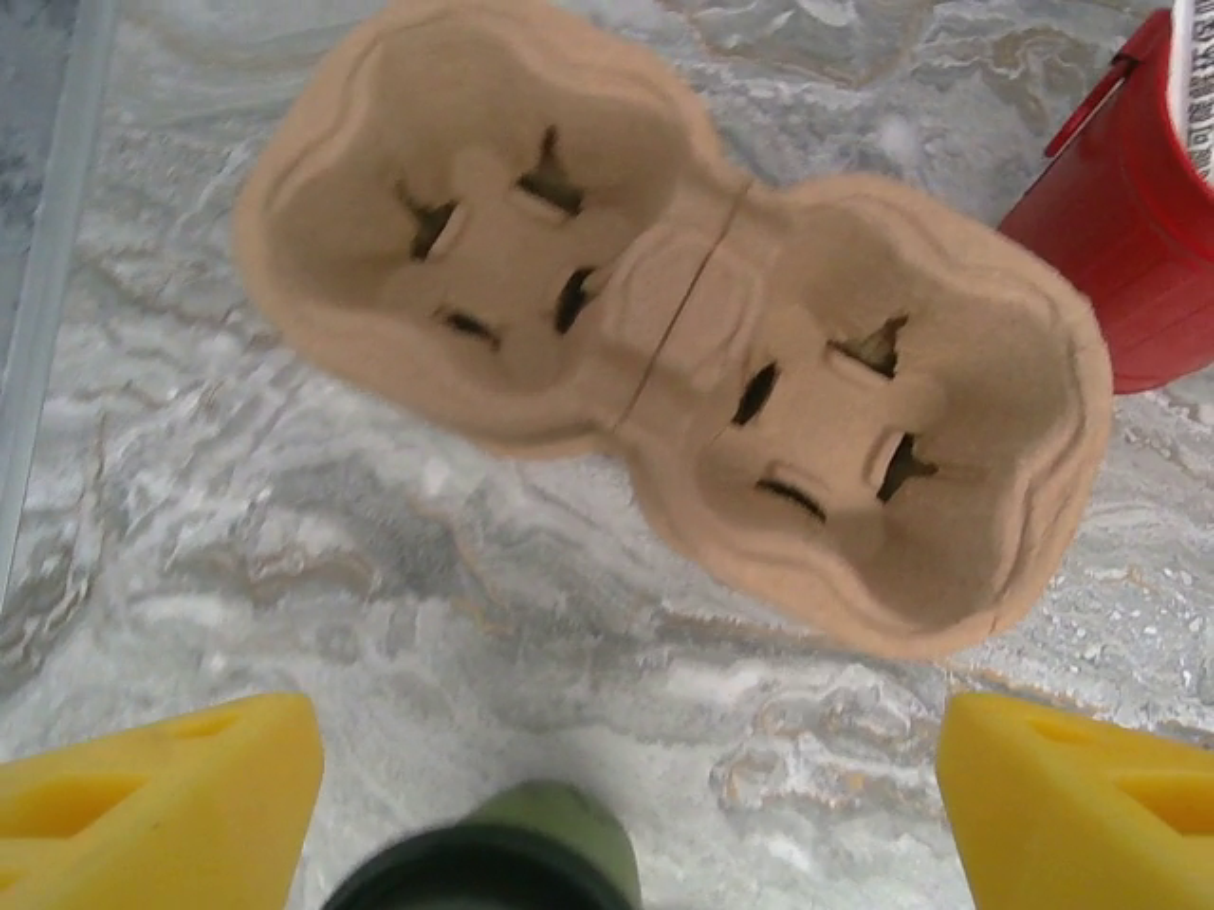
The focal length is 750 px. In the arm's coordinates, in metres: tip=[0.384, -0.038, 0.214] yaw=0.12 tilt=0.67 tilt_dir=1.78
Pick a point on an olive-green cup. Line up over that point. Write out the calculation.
Olive-green cup: at (541, 848)
Going straight down, the gripper lands at: (665, 662)
Error right in the image ≈ -0.027 m
Error up in the image ≈ -0.037 m
Image right, in the arm's axes = (cos(yaw), sin(yaw)) = (cos(0.12), sin(0.12)) = (0.993, 0.120)
Image up, in the arm's axes = (-sin(yaw), cos(yaw)) = (-0.120, 0.993)
Move = error right × image right + error up × image up = -0.027 × (0.993, 0.120) + (-0.037) × (-0.120, 0.993) = (-0.022, -0.040) m
Target = tip + move = (0.384, -0.038) + (-0.022, -0.040) = (0.362, -0.078) m
Length of the move = √((-0.022)² + (-0.040)²) = 0.046 m
Already lined up (within 0.02 m)? 0.046 ≥ 0.02, so no
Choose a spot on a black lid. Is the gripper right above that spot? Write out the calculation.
Black lid: at (469, 867)
Going straight down, the gripper lands at: (665, 662)
Error right in the image ≈ -0.042 m
Error up in the image ≈ -0.040 m
Image right, in the arm's axes = (cos(yaw), sin(yaw)) = (cos(0.12), sin(0.12)) = (0.993, 0.120)
Image up, in the arm's axes = (-sin(yaw), cos(yaw)) = (-0.120, 0.993)
Move = error right × image right + error up × image up = -0.042 × (0.993, 0.120) + (-0.040) × (-0.120, 0.993) = (-0.037, -0.045) m
Target = tip + move = (0.384, -0.038) + (-0.037, -0.045) = (0.347, -0.083) m
Length of the move = √((-0.037)² + (-0.045)²) = 0.058 m
Lined up (within 0.02 m)? 0.058 ≥ 0.02, so no
